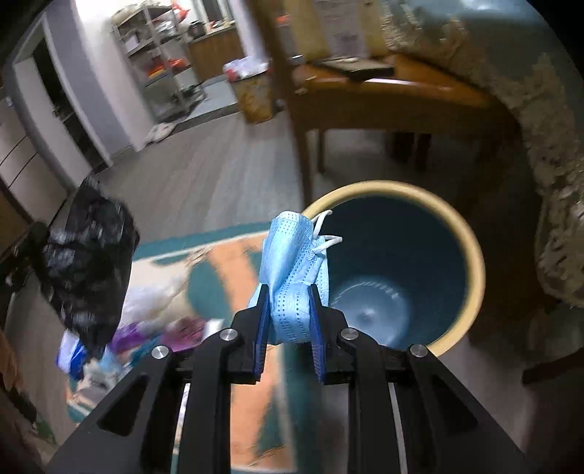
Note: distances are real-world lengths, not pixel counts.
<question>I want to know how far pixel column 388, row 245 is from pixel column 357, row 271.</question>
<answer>8.0 centimeters</answer>
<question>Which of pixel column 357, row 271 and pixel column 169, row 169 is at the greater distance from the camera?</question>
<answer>pixel column 169, row 169</answer>
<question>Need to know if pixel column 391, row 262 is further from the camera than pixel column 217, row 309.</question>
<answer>yep</answer>
